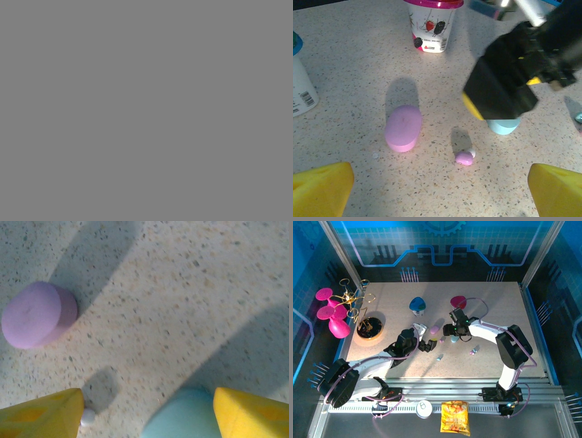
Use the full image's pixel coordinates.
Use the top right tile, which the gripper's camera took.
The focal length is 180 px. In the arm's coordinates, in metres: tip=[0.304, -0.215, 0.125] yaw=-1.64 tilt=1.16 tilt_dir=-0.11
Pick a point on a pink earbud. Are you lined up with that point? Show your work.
Pink earbud: at (465, 157)
Spot straight below the gripper: (429, 210)
Gap right in the image ≈ 0.039 m
Gap up in the image ≈ 0.052 m
Image right, in the arm's axes = (cos(yaw), sin(yaw)) = (cos(-1.64), sin(-1.64)) = (-0.069, -0.998)
Image up, in the arm's axes = (-sin(yaw), cos(yaw)) = (0.998, -0.069)
Move = gap right × image right + gap up × image up = 0.039 × (-0.069, -0.998) + 0.052 × (0.998, -0.069) = (0.049, -0.043) m
New position = tip + move = (0.304, -0.215) + (0.049, -0.043) = (0.353, -0.258) m
Length of the move = √(0.049² + (-0.043)²) = 0.065 m
Lined up (within 0.02 m)? 0.065 ≥ 0.02, so no
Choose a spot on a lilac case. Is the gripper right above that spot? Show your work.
Lilac case: at (403, 127)
Spot straight below the gripper: (429, 210)
Gap right in the image ≈ -0.036 m
Gap up in the image ≈ 0.080 m
Image right, in the arm's axes = (cos(yaw), sin(yaw)) = (cos(-1.64), sin(-1.64)) = (-0.069, -0.998)
Image up, in the arm's axes = (-sin(yaw), cos(yaw)) = (0.998, -0.069)
Move = gap right × image right + gap up × image up = -0.036 × (-0.069, -0.998) + 0.080 × (0.998, -0.069) = (0.082, 0.030) m
New position = tip + move = (0.304, -0.215) + (0.082, 0.030) = (0.386, -0.185) m
Length of the move = √(0.082² + 0.030²) = 0.087 m
Lined up (within 0.02 m)? 0.087 ≥ 0.02, so no
